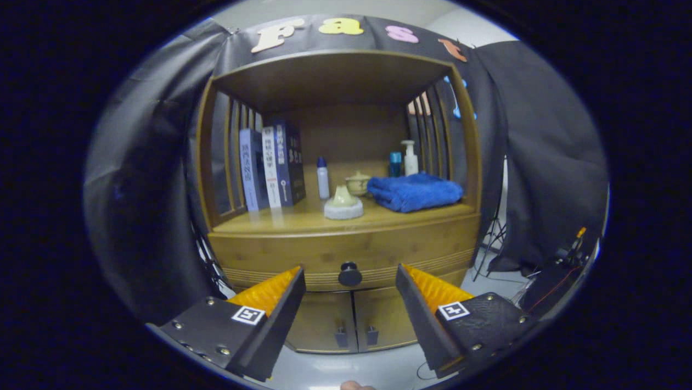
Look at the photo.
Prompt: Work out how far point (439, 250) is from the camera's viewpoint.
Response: 11.6 in.

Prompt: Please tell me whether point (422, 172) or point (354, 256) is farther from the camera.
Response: Point (422, 172).

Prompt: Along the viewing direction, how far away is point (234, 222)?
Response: 12.8 in.

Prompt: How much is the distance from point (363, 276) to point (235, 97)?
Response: 23.0 in.

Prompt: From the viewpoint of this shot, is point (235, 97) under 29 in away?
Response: Yes.

